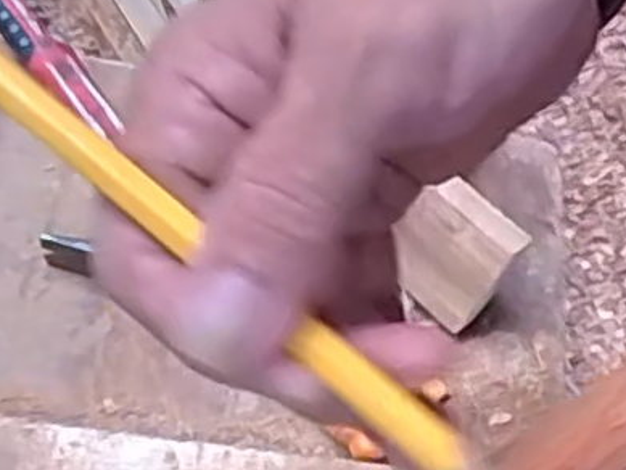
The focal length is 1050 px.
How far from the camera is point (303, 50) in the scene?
194mm

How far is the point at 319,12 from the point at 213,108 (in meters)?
0.03

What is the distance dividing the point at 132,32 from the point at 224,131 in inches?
52.34

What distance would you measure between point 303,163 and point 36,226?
17.60 inches

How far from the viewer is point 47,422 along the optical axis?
54.7cm

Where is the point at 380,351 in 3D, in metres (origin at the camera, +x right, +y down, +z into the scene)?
(0.013, 0.023, 0.210)

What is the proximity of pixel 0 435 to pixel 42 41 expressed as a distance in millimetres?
244

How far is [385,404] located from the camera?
0.679 ft

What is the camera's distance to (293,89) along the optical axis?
0.19 meters

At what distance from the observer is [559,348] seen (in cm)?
59.6

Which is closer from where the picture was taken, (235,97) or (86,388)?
(235,97)

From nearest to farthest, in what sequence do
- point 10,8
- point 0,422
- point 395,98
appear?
1. point 395,98
2. point 0,422
3. point 10,8

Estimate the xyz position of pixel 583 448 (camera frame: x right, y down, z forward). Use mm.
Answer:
(53, 42, 207)

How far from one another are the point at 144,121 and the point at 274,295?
0.05 meters

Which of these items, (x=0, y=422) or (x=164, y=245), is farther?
(x=0, y=422)

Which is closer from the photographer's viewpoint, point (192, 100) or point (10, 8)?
point (192, 100)

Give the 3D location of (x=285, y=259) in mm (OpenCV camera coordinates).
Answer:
(-5, 5, 194)

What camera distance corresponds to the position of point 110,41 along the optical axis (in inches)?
59.16

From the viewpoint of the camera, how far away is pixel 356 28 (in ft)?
0.62

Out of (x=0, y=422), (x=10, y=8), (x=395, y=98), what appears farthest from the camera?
(x=10, y=8)

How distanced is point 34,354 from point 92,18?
1.03 m

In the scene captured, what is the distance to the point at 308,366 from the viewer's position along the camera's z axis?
8.07 inches

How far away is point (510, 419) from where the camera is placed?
57.6 centimetres
